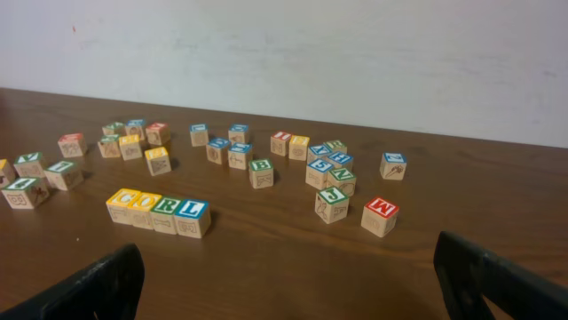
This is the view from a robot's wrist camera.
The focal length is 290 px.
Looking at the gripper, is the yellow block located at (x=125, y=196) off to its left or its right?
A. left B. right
A
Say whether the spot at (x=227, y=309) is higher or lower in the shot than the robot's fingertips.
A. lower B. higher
A
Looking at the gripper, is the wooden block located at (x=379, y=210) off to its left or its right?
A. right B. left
A
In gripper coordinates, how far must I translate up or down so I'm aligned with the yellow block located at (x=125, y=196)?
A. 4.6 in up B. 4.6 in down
B
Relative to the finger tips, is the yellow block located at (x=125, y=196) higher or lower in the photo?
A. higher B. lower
A
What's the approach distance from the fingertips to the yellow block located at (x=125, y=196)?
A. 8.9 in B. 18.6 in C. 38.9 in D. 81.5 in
A
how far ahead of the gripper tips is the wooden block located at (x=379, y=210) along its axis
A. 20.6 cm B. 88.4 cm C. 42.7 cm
A
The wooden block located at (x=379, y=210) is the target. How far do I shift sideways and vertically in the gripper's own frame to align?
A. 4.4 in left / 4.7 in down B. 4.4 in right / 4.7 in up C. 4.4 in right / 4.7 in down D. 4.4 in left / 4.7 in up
C
